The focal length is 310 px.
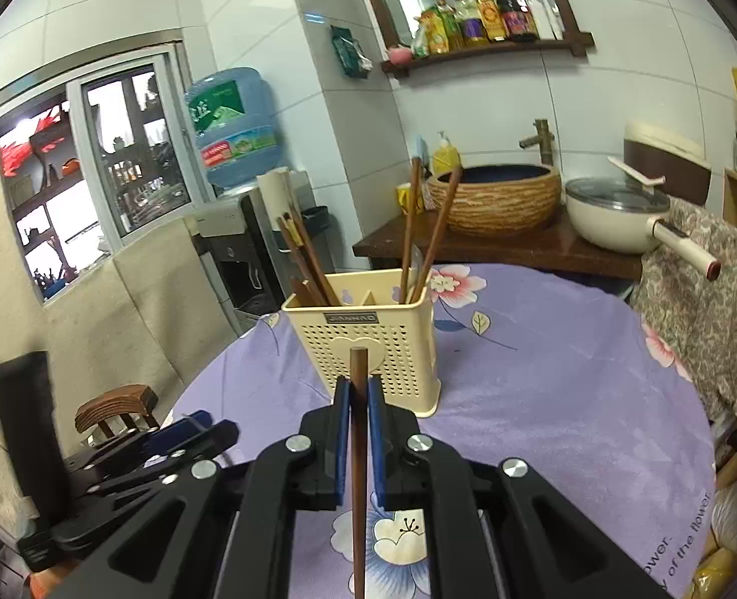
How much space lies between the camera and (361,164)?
3.019 ft

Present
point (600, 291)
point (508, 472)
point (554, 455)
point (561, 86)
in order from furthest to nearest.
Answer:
point (561, 86), point (600, 291), point (554, 455), point (508, 472)

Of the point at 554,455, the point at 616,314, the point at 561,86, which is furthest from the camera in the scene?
the point at 561,86

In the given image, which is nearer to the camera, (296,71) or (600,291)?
(600,291)

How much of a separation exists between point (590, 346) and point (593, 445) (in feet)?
0.508

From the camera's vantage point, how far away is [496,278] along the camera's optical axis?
1.779ft

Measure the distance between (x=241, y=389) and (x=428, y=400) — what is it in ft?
0.952

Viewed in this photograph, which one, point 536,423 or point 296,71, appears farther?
point 296,71

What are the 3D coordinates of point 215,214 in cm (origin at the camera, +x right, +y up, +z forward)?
(-46.6, 26.3, 83.8)

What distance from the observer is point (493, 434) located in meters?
0.280

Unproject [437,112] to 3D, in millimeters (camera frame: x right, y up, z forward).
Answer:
(257, 688, 965)

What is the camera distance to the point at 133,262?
0.796 m

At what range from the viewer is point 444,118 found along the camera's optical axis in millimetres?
964

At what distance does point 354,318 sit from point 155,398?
0.487 m

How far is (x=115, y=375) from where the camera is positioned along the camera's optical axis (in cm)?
75.0

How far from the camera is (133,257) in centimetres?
79.3

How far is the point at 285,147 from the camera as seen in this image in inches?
36.71

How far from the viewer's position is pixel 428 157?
42.39 inches

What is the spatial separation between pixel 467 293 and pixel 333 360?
0.306 m

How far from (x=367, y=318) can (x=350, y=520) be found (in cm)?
19.5

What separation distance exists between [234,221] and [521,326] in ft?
2.513

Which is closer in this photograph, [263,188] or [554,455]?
[554,455]

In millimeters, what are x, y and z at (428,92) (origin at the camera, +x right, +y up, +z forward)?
(226, 763, 935)
